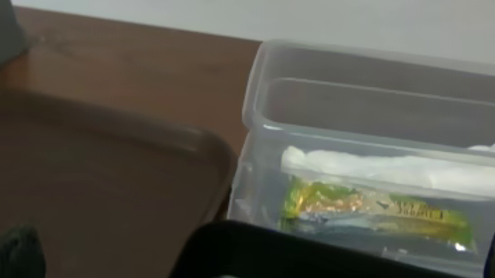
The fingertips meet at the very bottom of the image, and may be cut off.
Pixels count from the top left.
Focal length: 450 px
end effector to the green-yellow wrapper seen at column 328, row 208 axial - 19.0 centimetres
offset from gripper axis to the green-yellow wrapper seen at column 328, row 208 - Right 4.9 centimetres / down 13.1 centimetres
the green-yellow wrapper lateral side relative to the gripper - Right
